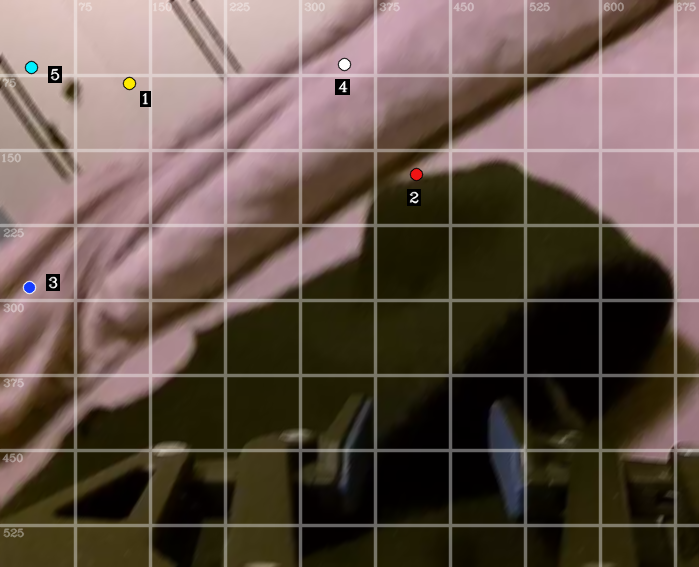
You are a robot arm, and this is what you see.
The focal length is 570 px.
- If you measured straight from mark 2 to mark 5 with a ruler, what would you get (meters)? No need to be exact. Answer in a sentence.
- Taking depth into account, mark 2 and mark 5 are 2.13 m apart.
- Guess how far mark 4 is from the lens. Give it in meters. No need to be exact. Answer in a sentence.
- The distance from the camera to mark 4 comes out to 0.56 m.
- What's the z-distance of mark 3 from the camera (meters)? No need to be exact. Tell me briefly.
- Mark 3 is at a depth of 0.65 m.
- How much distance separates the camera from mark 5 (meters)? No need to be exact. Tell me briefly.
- The picture puts mark 5 at a depth of 1.93 m.
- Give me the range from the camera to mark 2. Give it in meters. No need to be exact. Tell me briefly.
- From the lens, mark 2 is about 0.49 m away.
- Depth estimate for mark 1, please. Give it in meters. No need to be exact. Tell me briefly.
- Along the camera's viewing axis, mark 1 is 1.98 m out.
